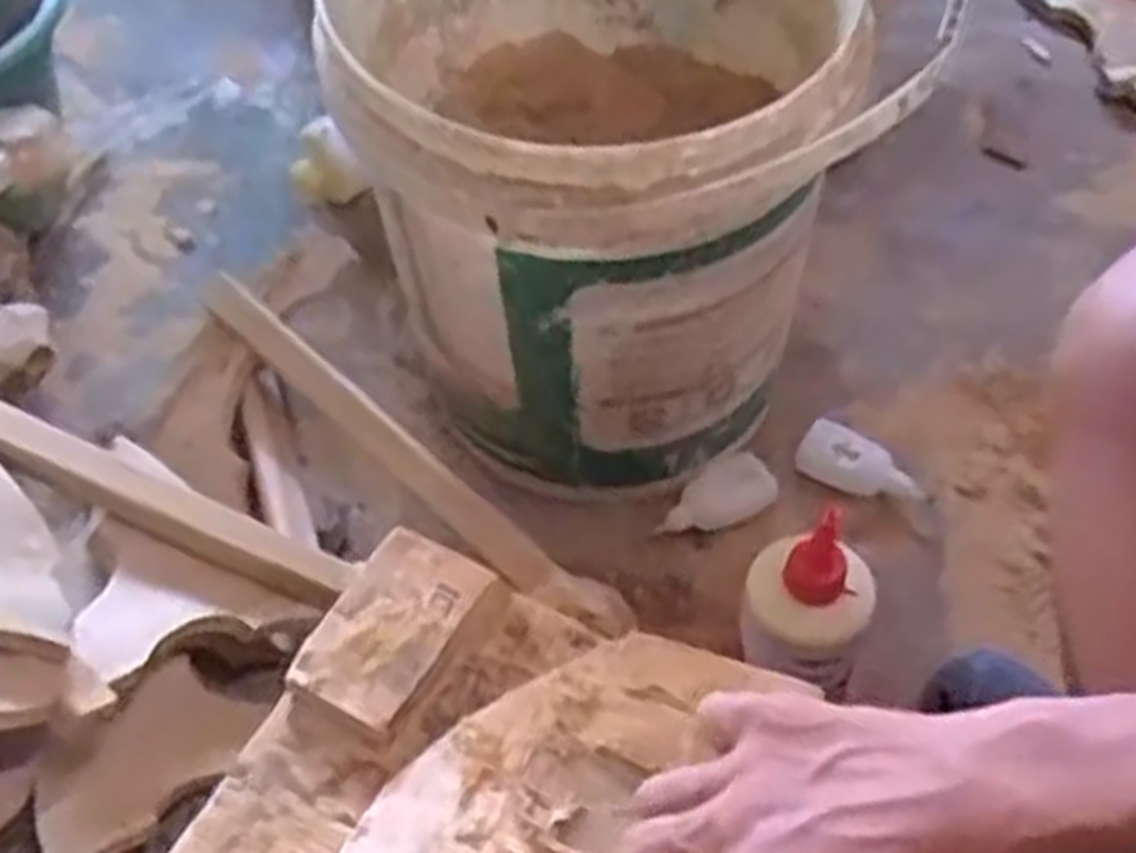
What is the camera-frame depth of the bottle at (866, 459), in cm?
89.6
